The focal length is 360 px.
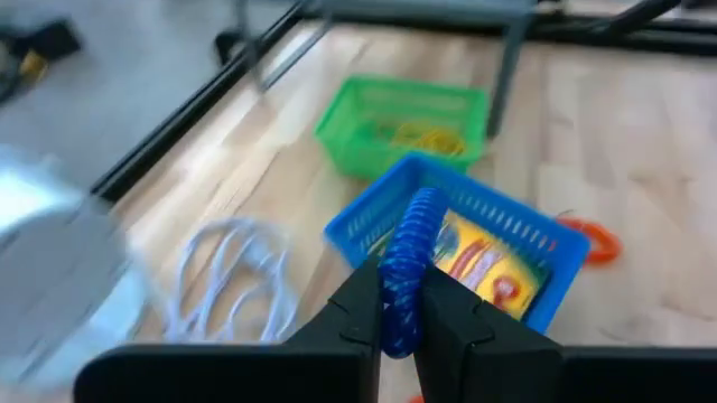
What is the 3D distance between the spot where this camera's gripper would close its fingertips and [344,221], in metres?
0.16

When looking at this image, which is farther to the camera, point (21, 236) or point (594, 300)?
point (594, 300)

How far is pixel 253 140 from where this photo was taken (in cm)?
42.6

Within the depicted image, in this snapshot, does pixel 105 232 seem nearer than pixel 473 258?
Yes

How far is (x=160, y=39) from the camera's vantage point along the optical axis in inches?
96.19

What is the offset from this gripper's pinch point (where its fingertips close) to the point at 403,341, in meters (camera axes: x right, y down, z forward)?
(0.000, 0.012, -0.027)

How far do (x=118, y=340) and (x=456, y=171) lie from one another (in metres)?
0.28

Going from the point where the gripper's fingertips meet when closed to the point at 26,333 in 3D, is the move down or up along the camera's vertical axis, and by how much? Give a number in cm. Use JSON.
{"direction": "down", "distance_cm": 4.8}

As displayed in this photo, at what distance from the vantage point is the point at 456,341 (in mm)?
63

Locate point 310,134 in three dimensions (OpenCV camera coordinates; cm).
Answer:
(-6.0, -8.3, 42.8)

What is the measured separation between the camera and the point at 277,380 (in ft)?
0.12

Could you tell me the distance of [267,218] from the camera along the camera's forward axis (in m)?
0.35

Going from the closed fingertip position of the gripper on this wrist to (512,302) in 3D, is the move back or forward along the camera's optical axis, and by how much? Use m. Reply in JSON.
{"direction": "forward", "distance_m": 0.131}

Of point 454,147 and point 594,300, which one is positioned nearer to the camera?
point 594,300

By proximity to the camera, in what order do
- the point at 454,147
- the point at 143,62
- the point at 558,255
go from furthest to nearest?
the point at 143,62 → the point at 454,147 → the point at 558,255

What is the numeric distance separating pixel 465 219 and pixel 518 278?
6.1 cm

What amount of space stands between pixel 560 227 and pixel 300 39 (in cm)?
50.8

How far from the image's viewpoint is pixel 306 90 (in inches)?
19.49

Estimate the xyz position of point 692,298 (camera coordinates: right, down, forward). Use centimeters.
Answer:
(25.3, 7.1, 27.4)

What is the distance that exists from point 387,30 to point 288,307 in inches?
20.02

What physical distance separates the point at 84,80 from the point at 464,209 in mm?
2611

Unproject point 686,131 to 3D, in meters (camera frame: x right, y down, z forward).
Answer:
(0.364, -0.082, 0.402)

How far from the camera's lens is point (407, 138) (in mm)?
402

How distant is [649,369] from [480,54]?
0.58m

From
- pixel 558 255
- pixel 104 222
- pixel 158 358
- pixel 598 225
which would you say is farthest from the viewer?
pixel 598 225

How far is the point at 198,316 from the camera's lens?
0.27 meters

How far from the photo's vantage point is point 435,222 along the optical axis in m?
0.09
